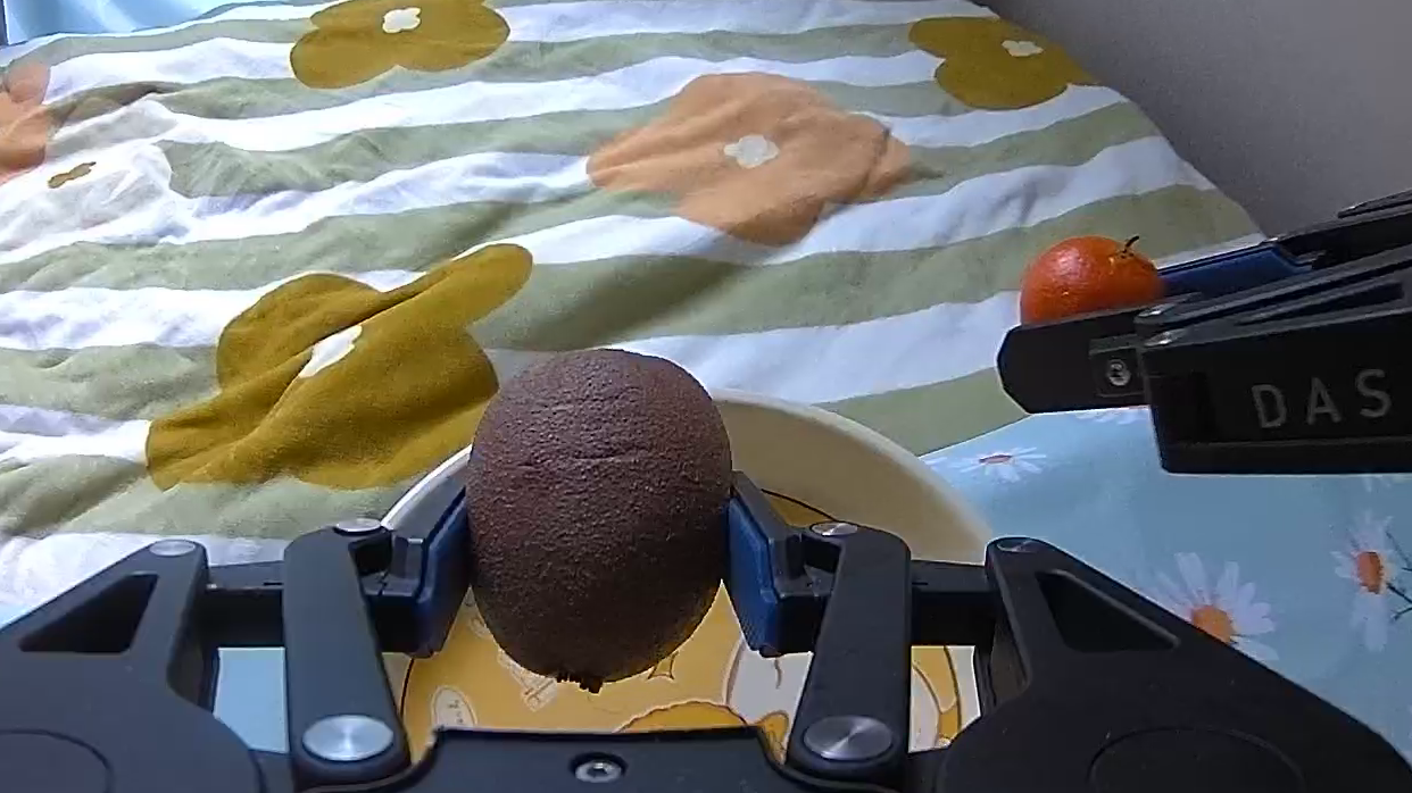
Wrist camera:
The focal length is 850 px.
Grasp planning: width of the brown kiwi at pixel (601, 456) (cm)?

approximately 3.9 cm

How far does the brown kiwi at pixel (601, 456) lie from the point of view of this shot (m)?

approximately 0.125 m

